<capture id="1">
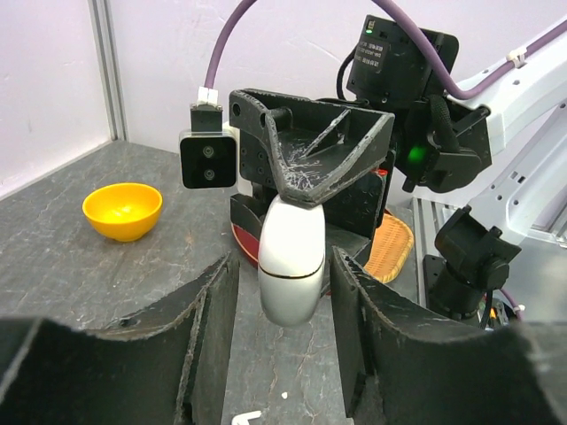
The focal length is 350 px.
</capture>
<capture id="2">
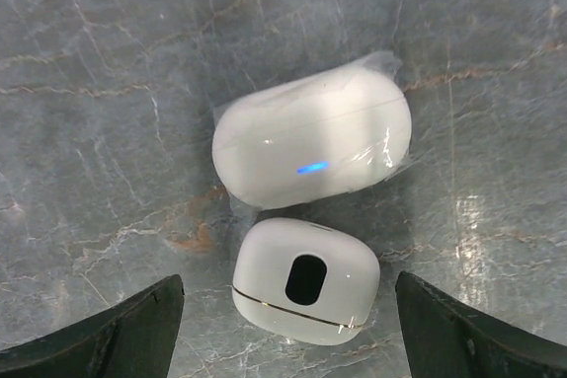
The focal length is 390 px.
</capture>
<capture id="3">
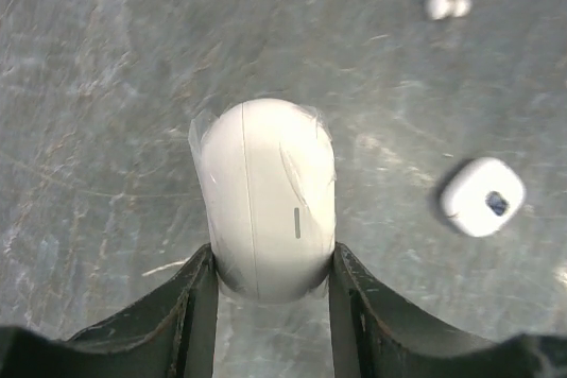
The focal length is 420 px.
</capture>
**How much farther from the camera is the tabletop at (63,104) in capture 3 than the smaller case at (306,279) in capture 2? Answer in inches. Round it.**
6 in

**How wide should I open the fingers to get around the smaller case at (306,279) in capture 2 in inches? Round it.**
2 in

